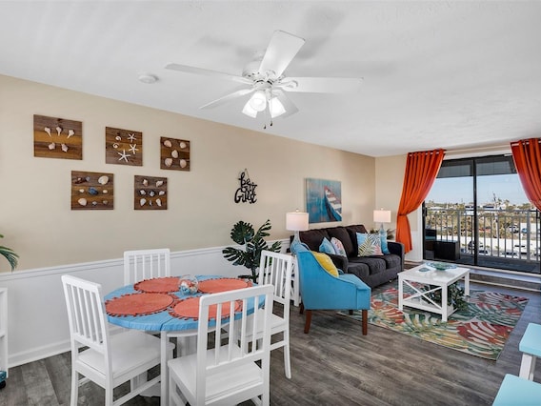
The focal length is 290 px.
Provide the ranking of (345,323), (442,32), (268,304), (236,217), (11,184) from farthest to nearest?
(236,217)
(345,323)
(11,184)
(442,32)
(268,304)

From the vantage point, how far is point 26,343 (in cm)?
250

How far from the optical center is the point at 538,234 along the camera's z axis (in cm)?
543

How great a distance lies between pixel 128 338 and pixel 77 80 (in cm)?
224

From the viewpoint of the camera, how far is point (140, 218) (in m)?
3.23

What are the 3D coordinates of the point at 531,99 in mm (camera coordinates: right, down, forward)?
(2720, -1078, 3190)

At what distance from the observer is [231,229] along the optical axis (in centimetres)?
407

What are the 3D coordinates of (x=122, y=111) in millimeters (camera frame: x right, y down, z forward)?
(-1599, -990, 3101)

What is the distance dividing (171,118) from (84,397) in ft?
9.25

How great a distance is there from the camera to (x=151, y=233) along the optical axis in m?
3.32

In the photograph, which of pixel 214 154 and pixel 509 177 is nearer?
pixel 214 154

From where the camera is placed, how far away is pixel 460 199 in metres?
6.08

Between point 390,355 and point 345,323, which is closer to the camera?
point 390,355

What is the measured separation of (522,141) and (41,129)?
22.2 feet

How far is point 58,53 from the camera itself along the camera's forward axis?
2.11 m

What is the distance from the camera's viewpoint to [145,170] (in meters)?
3.28

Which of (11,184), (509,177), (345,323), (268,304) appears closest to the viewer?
(268,304)

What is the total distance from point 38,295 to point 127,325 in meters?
1.58

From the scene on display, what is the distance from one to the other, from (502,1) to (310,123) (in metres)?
2.52

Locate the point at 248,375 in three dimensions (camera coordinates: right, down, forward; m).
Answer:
(-0.13, 0.98, 1.67)

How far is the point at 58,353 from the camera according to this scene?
2649 millimetres

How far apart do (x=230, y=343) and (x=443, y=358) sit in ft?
7.15

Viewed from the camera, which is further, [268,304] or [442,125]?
[442,125]
